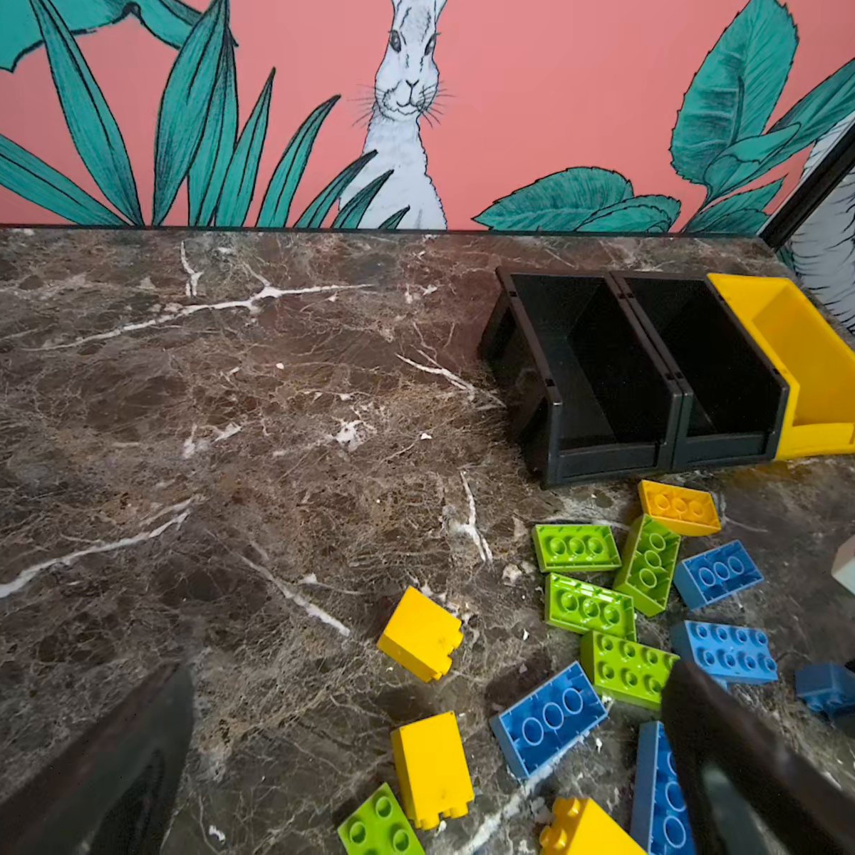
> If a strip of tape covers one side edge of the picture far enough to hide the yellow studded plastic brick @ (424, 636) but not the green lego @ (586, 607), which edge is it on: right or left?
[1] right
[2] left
2
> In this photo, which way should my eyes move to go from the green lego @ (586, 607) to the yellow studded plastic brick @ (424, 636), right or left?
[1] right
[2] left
2
